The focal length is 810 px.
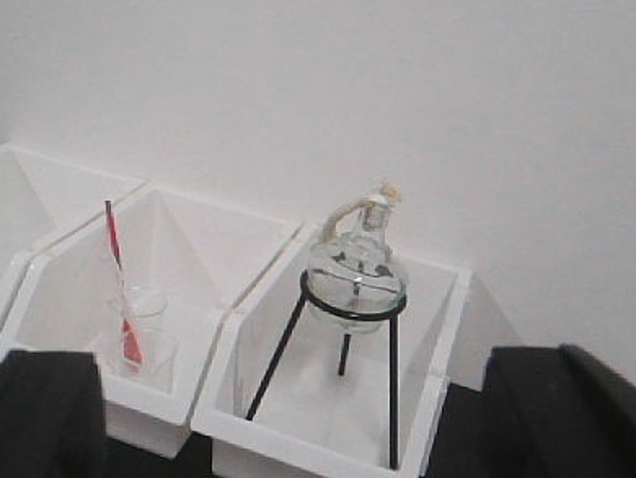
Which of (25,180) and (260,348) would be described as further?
(25,180)

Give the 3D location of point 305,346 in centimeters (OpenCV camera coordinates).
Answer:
(-1.2, 10.2, 76.7)

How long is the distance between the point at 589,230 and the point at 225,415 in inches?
13.18

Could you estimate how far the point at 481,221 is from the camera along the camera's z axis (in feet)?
2.291

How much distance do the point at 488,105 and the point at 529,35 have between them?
2.51 inches

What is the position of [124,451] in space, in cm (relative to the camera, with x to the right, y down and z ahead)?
(-14.5, 15.9, 61.4)

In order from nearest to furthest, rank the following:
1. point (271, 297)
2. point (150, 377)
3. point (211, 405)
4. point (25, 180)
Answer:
point (211, 405), point (271, 297), point (150, 377), point (25, 180)

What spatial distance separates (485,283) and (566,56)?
208 mm

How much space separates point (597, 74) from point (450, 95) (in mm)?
113

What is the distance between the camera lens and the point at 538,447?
0.322ft

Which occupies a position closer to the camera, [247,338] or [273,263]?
[247,338]

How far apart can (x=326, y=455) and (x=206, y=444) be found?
0.125m

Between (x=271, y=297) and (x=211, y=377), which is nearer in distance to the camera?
(x=211, y=377)

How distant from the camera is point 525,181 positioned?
0.675 m

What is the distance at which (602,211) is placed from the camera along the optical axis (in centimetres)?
66.7

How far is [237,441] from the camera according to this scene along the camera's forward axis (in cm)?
55.4

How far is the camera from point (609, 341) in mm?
707

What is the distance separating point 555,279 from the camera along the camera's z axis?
70.0cm

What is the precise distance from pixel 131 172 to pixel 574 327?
43.3cm

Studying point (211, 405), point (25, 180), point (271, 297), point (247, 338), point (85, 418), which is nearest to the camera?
point (85, 418)

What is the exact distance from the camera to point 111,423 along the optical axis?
0.607m

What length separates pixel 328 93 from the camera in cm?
69.4

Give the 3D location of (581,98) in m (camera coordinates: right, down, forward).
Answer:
(0.207, -0.111, 0.639)
